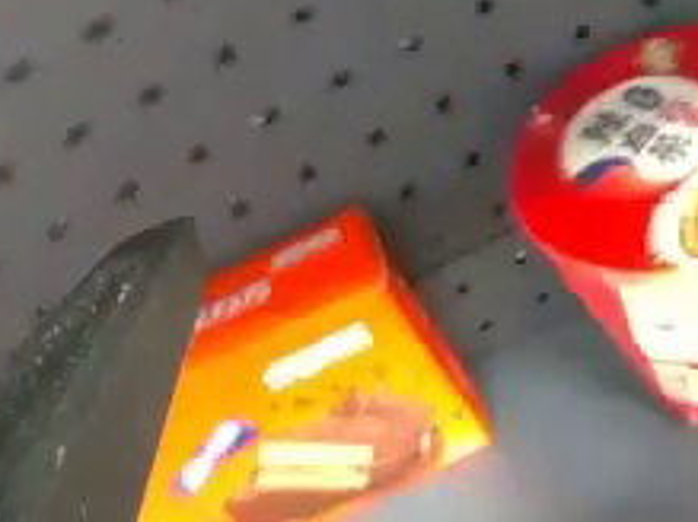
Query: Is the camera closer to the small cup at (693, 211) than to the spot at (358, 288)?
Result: yes
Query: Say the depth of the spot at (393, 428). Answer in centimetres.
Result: around 36.4 centimetres
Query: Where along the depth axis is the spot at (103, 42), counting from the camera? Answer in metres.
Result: around 0.301 metres
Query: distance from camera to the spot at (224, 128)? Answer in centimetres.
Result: around 32.7 centimetres
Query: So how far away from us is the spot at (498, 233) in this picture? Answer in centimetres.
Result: around 37.8 centimetres
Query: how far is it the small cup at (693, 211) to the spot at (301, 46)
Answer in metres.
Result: around 0.123 metres
